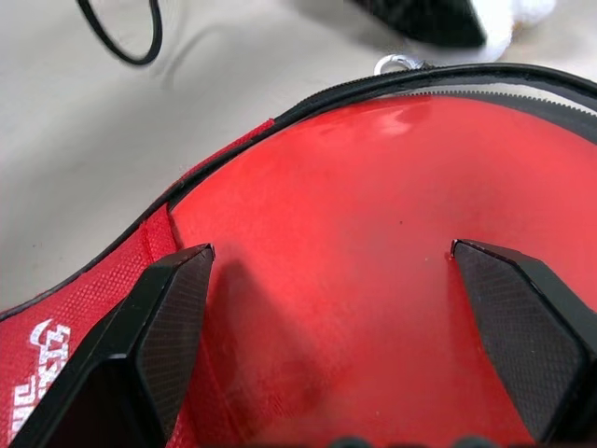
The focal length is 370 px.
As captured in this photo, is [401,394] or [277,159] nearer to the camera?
[401,394]

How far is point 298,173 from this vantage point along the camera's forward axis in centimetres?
12.4

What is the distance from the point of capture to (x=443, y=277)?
0.10 m

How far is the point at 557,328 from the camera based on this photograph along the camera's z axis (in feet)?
0.21

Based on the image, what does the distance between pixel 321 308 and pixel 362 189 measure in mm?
41

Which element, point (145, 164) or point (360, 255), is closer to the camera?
point (360, 255)

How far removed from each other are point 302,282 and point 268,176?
0.04m

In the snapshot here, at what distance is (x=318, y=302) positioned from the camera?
10.2cm

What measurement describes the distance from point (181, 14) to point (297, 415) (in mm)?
244

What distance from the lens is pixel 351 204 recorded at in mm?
116

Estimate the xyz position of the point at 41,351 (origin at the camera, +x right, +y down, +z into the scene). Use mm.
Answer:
(-73, 37, 106)

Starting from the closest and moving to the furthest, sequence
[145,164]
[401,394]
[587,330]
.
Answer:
[587,330]
[401,394]
[145,164]

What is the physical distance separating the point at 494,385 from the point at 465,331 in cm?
1.4

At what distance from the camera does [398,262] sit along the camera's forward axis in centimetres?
10.5

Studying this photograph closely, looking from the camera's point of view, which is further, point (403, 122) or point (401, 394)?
point (403, 122)

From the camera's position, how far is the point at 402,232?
10.9 cm

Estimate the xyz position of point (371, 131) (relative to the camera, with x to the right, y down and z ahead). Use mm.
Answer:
(27, -32, 128)

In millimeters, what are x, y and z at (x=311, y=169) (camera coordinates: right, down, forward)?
(6, -18, 124)

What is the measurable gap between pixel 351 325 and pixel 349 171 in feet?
0.17

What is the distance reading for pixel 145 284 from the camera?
0.07 m

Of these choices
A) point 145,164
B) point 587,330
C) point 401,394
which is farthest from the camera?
point 145,164

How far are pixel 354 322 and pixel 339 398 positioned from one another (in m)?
0.02

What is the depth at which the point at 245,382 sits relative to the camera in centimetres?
9.3
